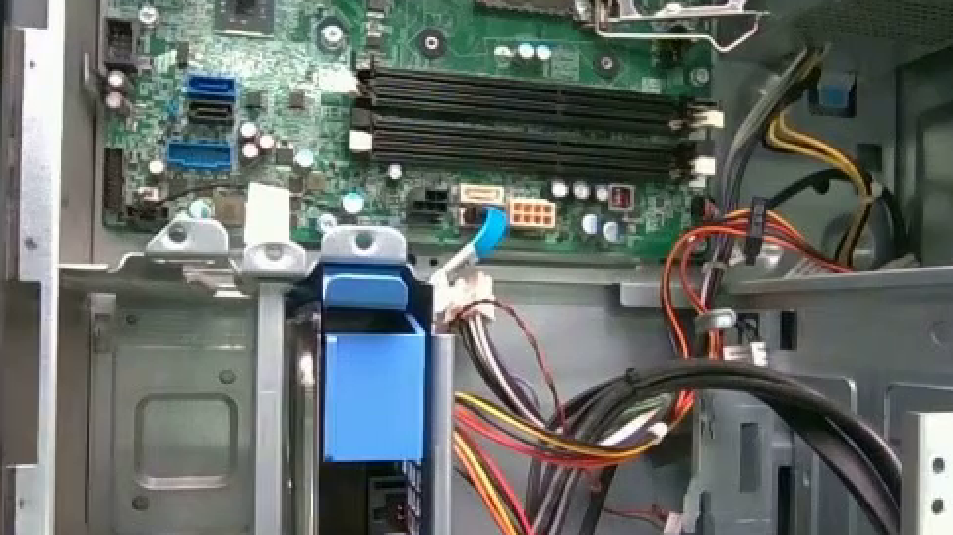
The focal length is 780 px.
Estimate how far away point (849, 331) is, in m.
0.26
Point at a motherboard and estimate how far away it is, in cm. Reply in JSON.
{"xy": [347, 14], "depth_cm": 30.1}
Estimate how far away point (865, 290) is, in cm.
25.1
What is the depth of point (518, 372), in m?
0.33
